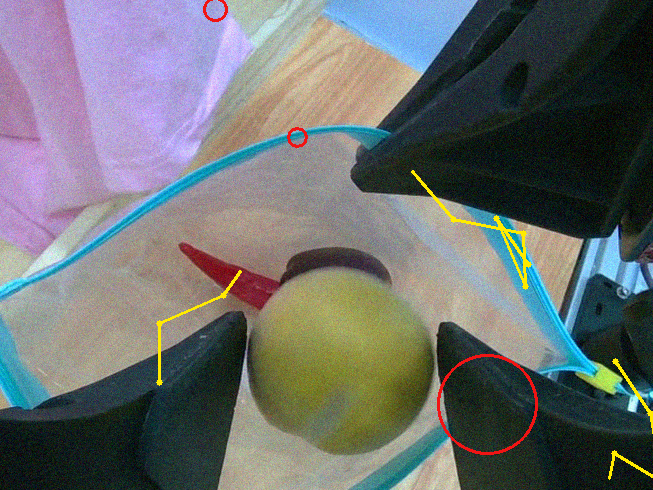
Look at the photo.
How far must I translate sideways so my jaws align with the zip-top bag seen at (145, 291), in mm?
Looks like 174 millimetres to the left.
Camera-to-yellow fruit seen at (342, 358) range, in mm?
121 millimetres from the camera.
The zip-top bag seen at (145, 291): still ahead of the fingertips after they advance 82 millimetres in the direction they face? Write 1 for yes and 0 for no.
1
